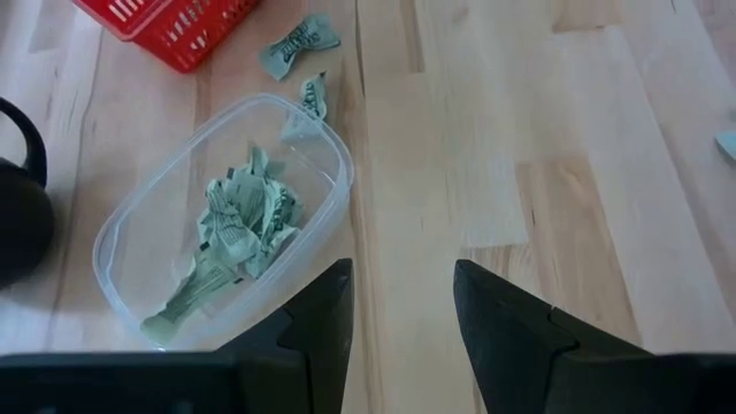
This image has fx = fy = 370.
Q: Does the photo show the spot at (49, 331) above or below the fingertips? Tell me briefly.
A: The spot at (49, 331) appears below the fingertips in the photo.
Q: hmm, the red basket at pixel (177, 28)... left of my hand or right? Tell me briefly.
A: My answer: left.
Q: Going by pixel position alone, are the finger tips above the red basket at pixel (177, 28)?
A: No.
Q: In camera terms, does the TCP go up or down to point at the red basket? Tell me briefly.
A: Up, in the image.
